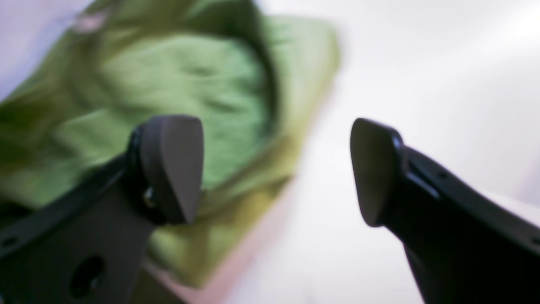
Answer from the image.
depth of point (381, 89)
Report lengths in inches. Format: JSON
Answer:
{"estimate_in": 9.8}
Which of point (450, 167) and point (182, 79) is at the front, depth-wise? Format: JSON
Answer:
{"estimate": "point (182, 79)"}
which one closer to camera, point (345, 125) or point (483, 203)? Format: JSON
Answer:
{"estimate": "point (483, 203)"}
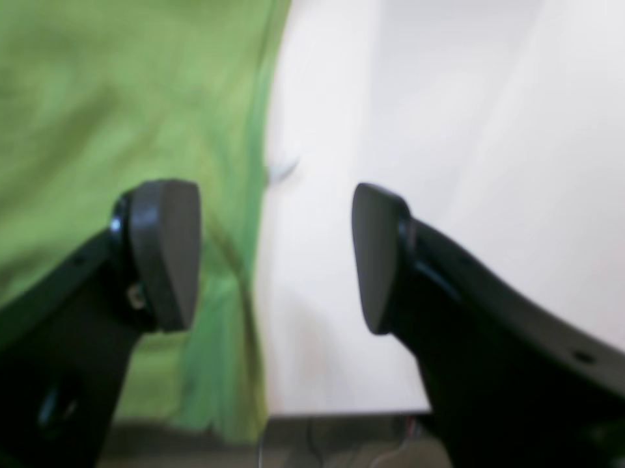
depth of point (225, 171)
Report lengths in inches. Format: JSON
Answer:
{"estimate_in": 6.9}
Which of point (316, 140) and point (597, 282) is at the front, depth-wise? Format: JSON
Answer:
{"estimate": "point (316, 140)"}
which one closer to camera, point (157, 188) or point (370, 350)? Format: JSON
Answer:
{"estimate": "point (157, 188)"}
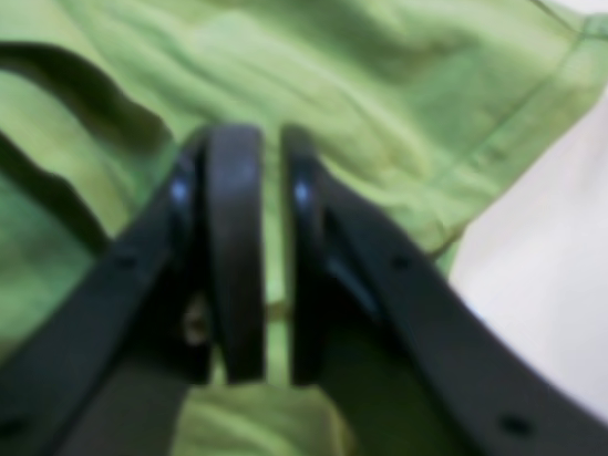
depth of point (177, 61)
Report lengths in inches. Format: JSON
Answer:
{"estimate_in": 7.0}
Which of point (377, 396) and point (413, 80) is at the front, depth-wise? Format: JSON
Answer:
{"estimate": "point (377, 396)"}
